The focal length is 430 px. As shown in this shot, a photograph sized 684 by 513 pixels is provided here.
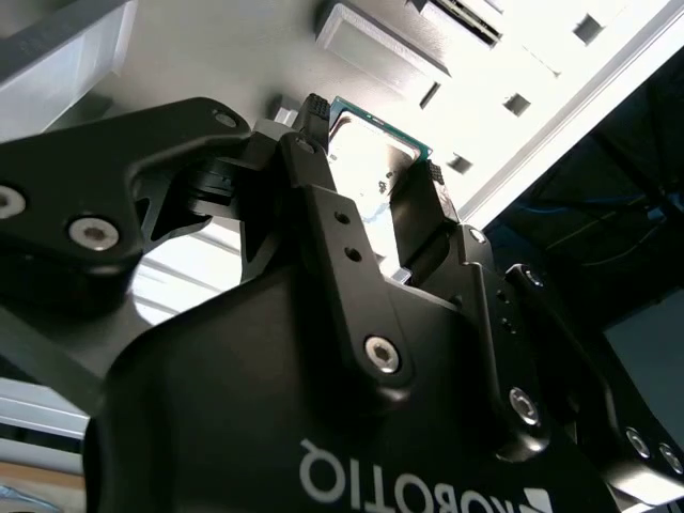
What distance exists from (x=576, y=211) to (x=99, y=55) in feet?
4.447

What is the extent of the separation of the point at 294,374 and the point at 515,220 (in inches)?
52.34

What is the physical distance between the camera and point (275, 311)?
74mm

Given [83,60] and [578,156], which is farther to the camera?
[578,156]

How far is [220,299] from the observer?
0.239 feet

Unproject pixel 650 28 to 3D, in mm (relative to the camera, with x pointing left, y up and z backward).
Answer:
(-135, 98, -182)

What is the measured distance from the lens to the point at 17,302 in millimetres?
63

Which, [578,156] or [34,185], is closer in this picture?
[34,185]

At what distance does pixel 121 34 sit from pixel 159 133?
0.113 meters

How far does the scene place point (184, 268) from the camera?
0.909ft

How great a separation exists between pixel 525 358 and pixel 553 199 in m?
1.267

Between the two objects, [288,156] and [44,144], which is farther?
[288,156]

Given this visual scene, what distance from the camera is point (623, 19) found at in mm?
179

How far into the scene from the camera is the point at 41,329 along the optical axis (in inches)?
2.44

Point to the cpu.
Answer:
(369,144)

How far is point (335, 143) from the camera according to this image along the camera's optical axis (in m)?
0.146

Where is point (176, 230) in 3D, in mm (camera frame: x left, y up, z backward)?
(41, 6, -106)

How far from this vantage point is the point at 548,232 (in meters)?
1.310
